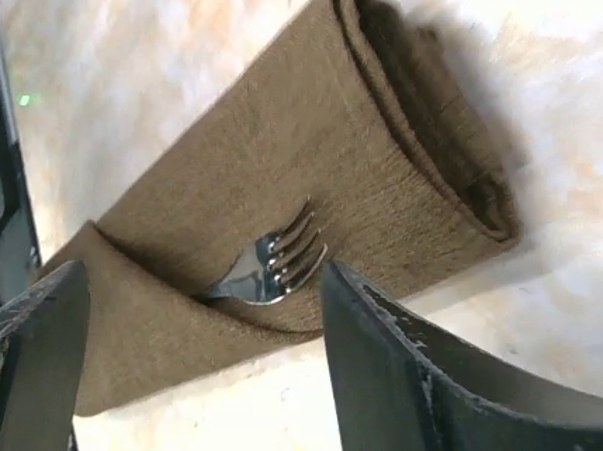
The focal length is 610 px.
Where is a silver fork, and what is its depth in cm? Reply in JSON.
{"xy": [276, 263], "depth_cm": 19.3}
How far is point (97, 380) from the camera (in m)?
0.281
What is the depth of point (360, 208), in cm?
16.4
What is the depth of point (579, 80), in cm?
14.4
